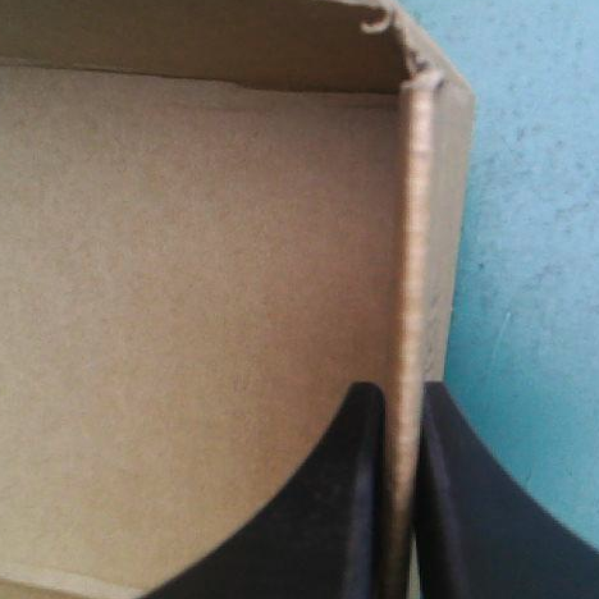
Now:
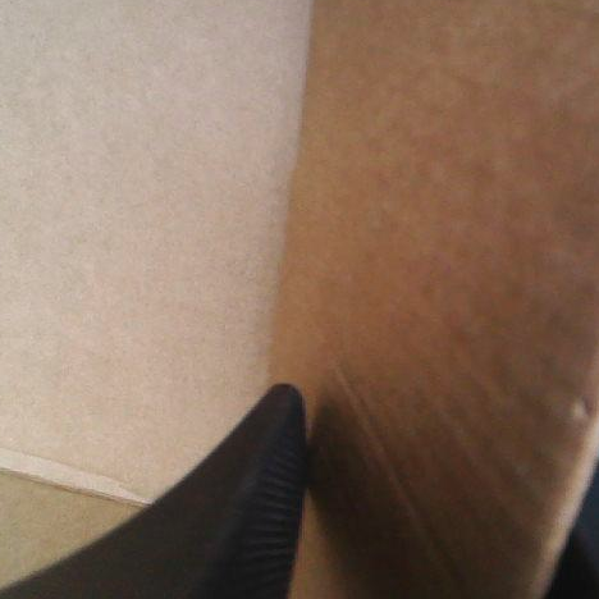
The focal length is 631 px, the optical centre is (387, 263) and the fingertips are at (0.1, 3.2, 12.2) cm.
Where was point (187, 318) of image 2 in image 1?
[202, 431]
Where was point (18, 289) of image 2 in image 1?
[62, 418]
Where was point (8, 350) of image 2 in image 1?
[52, 474]
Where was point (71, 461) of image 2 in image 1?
[104, 575]
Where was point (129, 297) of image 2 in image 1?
[155, 417]
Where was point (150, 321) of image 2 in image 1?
[172, 437]
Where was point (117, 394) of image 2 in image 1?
[144, 507]
